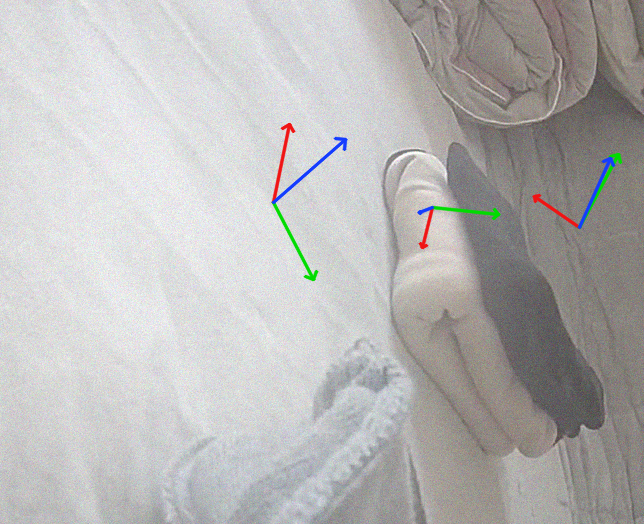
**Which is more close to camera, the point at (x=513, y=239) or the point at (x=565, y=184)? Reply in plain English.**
Of the point at (x=513, y=239) and the point at (x=565, y=184), the one in front from the camera's view is the point at (x=513, y=239).

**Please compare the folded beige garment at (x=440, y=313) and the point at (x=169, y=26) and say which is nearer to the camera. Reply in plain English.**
Between the folded beige garment at (x=440, y=313) and the point at (x=169, y=26), the one more in the foreground is the point at (x=169, y=26).

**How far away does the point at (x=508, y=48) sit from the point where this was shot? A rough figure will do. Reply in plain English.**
Seen from the camera, the point at (x=508, y=48) lies at a depth of 1007 mm.

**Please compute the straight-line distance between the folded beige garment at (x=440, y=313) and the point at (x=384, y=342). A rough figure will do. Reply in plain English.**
In the real scene, the folded beige garment at (x=440, y=313) and the point at (x=384, y=342) are separated by 48 mm, point to point.

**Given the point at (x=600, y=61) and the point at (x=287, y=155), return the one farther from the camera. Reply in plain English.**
Out of the point at (x=600, y=61) and the point at (x=287, y=155), the one further from the camera is the point at (x=600, y=61).

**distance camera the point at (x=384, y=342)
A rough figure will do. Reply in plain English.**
In this image, the depth of the point at (x=384, y=342) is roughly 391 mm.

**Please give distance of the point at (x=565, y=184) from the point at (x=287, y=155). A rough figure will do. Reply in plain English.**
Taking depth into account, the point at (x=565, y=184) and the point at (x=287, y=155) are 829 mm apart.

